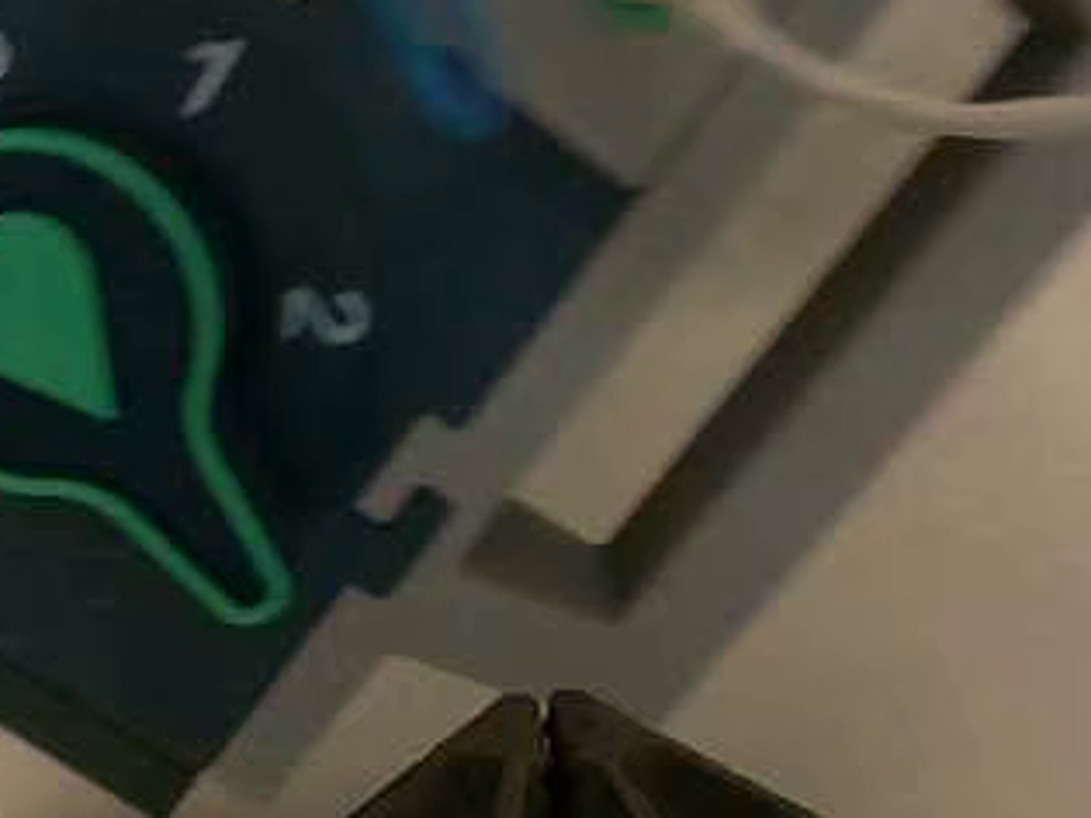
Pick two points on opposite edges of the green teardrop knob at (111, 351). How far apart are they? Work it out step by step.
Physical size ≈ 3.9 cm
Opposite edges: (32, 496), (189, 211)
Apparent size = √((189 - 32)² + (496 - 211)²) = 325 px
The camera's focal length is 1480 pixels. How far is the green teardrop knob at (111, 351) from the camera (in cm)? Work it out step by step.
Depth = focal length · physical size / apparent size = 1480 · 3.9 / 325 = 17.8 cm
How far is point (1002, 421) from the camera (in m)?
0.278
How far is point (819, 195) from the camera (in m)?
0.255
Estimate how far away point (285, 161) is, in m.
0.180
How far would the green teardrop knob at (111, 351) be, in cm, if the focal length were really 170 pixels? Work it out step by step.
Depth = focal length · physical size / apparent size = 170 · 3.9 / 325 = 2.0 cm
